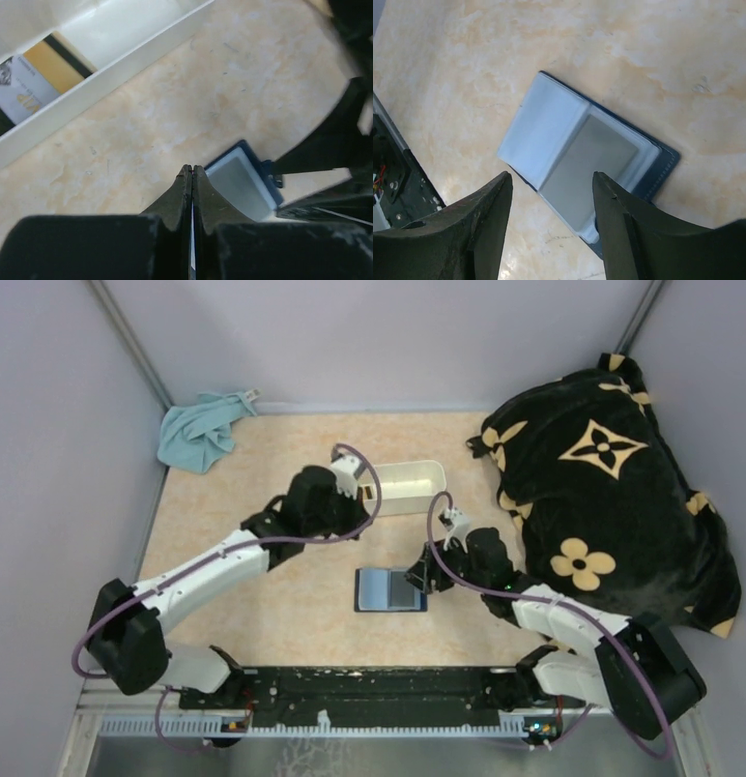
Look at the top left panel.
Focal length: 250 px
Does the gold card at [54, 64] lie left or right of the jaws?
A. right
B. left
B
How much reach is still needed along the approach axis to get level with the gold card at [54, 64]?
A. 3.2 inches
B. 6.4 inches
B
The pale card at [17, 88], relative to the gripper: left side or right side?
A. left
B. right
A
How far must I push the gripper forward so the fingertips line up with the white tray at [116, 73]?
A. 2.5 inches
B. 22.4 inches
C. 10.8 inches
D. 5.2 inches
D
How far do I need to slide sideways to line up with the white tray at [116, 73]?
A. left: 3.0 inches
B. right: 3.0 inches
A
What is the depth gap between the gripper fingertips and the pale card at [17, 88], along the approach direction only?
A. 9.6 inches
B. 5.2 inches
B
